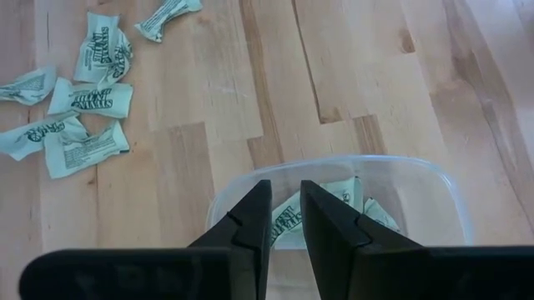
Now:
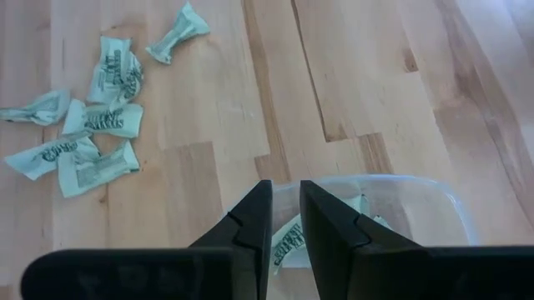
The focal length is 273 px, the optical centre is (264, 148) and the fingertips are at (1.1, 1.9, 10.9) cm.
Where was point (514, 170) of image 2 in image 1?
[507, 152]
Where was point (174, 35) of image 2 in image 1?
[165, 11]
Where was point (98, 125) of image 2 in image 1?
[86, 105]
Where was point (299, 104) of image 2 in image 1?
[293, 86]
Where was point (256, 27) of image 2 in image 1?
[250, 3]
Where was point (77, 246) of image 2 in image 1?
[67, 232]
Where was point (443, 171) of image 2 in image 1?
[437, 152]
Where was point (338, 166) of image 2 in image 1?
[331, 147]
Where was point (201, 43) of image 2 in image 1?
[192, 20]
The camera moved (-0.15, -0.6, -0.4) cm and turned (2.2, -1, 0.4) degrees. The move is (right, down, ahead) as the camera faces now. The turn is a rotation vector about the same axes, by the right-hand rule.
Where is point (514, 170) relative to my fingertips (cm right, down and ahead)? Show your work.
In image 1: (507, 152)
Lens distortion: small
With the camera's turn undone = (507, 152) rotated by (-2.2, 1, -0.4) degrees = (516, 161)
Parallax in y = 161 - 170 = -9 px, too small to triangulate
Depth by eye ≈ 19.7 cm
Right of the camera ≈ 18.3 cm
Down from the camera ≈ 1.6 cm
From the fingertips = (right, down, depth) - fingertips = (18.3, 1.6, 19.7) - (1.1, 1.9, 10.9) = (17.2, -0.3, 8.8) cm
Between the fingers? no
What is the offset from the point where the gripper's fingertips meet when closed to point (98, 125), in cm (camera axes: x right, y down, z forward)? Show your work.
In image 1: (86, 105)
Lens distortion: small
With the camera's turn undone = (86, 105) rotated by (-2.2, 1, -0.4) degrees = (93, 117)
Parallax in y = 117 - 125 = -8 px, too small to triangulate
Depth by eye ≈ 22.0 cm
Right of the camera = (x - centre x) · depth / focal length = (98 - 264) · 22.0 / 273 = -13.4 cm
Down from the camera = (y - centre y) · depth / focal length = (125 - 148) · 22.0 / 273 = -1.9 cm
From the fingertips = (right, down, depth) - fingertips = (-13.4, -1.9, 22.0) - (1.1, 1.9, 10.9) = (-14.5, -3.8, 11.1) cm
Between the fingers? no
